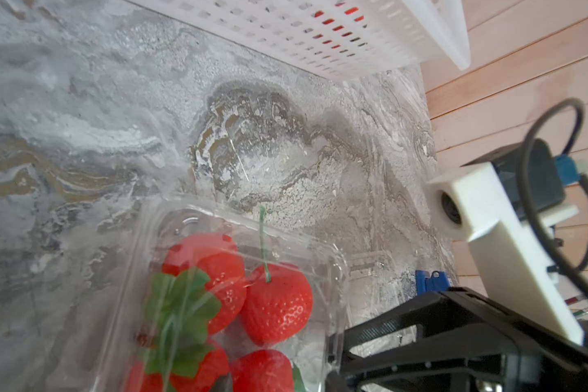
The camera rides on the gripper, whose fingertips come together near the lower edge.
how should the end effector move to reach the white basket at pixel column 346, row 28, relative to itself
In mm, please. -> 40 mm to the right, 114 mm up, 131 mm forward
